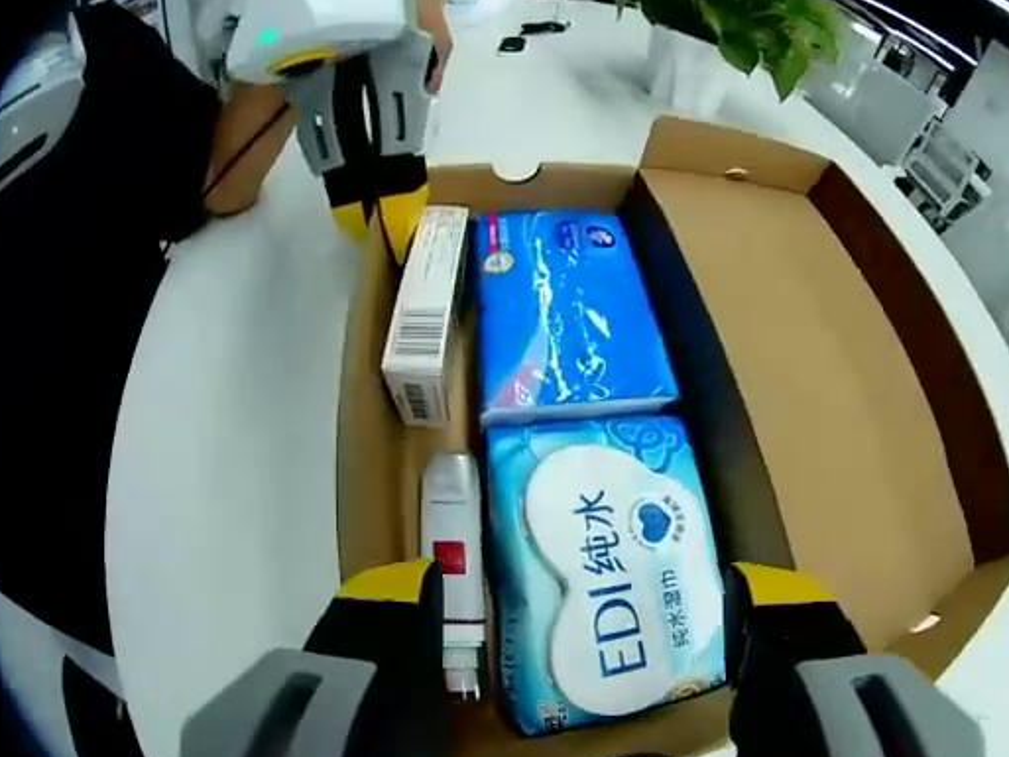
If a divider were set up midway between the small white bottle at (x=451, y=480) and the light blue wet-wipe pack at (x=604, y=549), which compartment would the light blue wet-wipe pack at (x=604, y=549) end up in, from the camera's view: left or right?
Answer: Right.
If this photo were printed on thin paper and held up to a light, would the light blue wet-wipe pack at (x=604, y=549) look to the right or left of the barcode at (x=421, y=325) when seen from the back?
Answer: Left.
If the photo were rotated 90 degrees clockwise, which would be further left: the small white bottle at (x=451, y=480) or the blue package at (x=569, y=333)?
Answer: The small white bottle.
